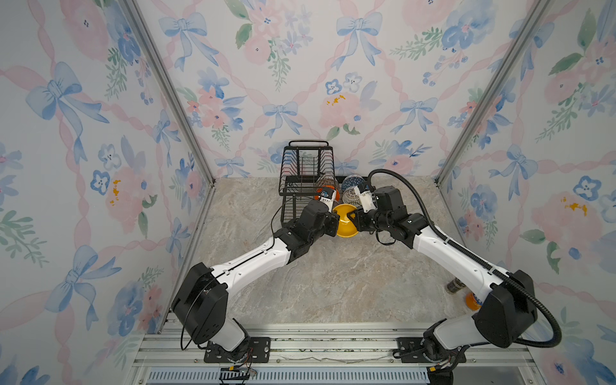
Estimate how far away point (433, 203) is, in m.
1.15
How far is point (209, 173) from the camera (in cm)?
120.7
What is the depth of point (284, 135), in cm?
107.2
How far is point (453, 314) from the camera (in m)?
0.83
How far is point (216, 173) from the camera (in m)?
1.24
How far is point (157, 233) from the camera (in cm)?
92.8
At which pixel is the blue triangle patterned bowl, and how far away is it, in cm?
(354, 180), 115.5 cm
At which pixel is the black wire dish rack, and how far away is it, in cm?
(307, 165), 120.5 cm
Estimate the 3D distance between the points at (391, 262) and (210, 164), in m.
0.96
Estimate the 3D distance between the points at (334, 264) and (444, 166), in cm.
75.7
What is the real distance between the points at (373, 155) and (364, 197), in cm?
49.1
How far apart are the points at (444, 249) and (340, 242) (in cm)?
52.1
